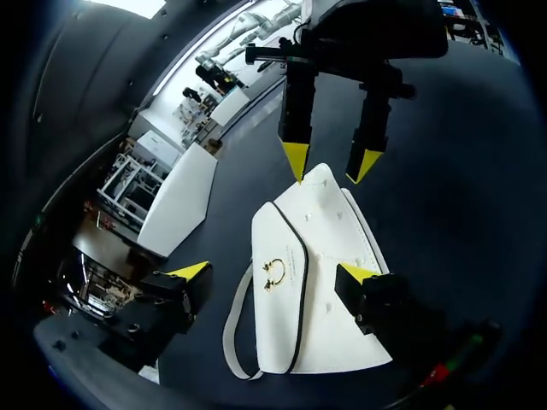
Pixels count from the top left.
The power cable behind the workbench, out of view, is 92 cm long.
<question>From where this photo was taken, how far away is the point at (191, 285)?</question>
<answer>~81 mm</answer>
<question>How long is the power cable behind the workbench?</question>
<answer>92 cm</answer>
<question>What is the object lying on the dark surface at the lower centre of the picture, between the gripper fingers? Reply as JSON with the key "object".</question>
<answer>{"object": "white bag"}</answer>
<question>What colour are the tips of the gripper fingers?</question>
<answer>Yellow</answer>
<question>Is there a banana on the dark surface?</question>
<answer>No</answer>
